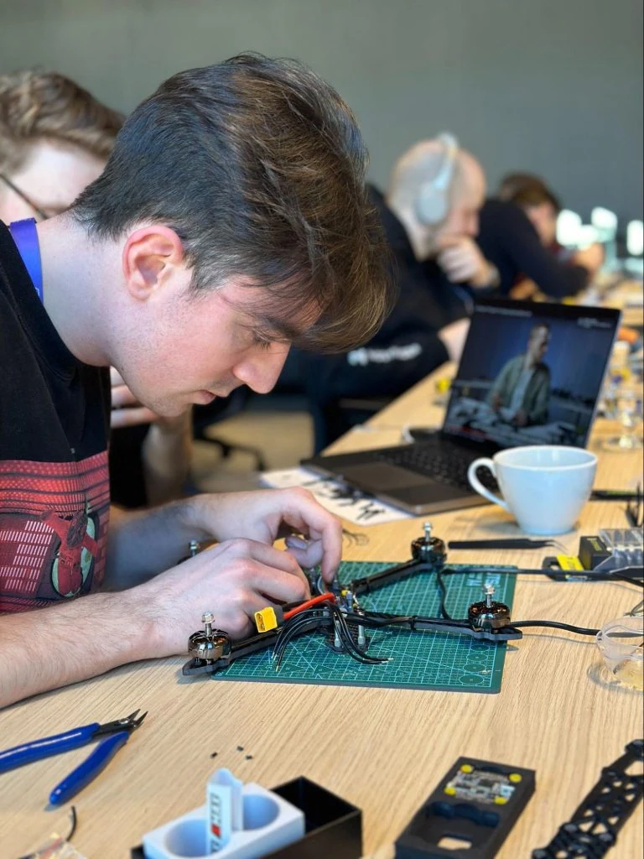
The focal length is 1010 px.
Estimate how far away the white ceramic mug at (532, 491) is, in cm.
136.9
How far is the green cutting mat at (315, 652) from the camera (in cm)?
98.0
